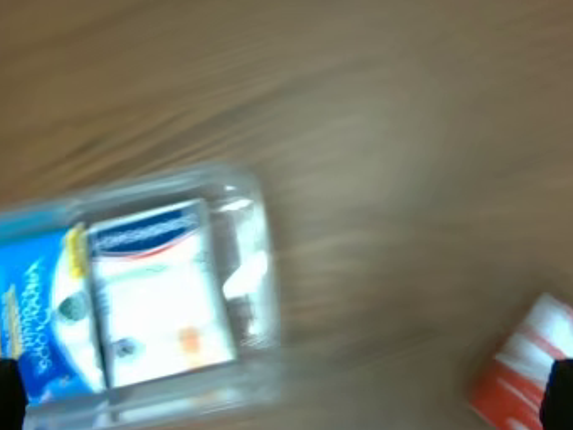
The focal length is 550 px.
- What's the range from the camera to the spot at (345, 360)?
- 38.5 cm
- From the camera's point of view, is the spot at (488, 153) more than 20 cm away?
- Yes
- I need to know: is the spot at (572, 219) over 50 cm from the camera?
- No
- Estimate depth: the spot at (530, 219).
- 37.5 cm
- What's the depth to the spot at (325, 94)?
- 39.6 cm
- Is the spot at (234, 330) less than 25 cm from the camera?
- No
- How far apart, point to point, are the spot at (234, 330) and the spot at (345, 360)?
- 8.1 cm
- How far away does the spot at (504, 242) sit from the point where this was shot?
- 37.6 cm
